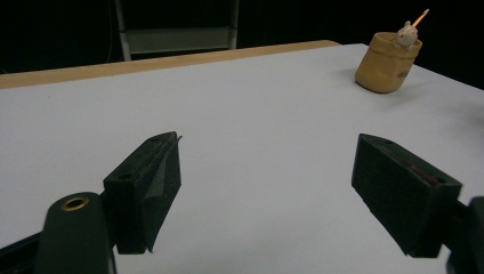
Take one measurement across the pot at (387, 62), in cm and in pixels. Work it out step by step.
Physical size ≈ 7.0 cm
Edges: (372, 37), (414, 57)
Size in the image = √((414 − 372)² + (57 − 37)²) = 47 px
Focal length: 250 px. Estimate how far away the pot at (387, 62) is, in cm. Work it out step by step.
Depth = focal length × physical size ÷ size in the image = 250 × 7.0 ÷ 47 = 37.2 cm
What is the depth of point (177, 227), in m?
0.185
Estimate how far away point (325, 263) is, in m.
0.175
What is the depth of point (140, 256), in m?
0.165
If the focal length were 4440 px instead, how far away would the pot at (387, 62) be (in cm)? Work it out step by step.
Depth = focal length × physical size ÷ size in the image = 4440 × 7.0 ÷ 47 = 661.3 cm
